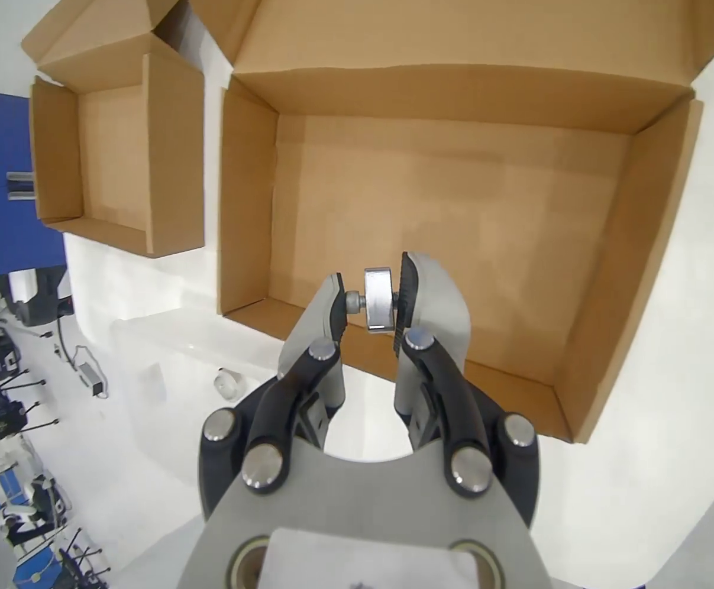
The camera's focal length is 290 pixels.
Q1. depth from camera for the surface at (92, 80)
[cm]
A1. 36 cm

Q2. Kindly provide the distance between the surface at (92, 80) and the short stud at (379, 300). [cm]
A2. 55 cm

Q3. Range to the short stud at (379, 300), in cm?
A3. 12 cm

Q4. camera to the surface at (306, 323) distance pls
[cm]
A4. 10 cm

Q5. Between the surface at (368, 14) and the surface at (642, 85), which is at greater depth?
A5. the surface at (368, 14)

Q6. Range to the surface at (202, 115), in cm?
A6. 31 cm

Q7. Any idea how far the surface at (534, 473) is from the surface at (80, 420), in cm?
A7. 383 cm

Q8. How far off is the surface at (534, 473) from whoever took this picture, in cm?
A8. 6 cm

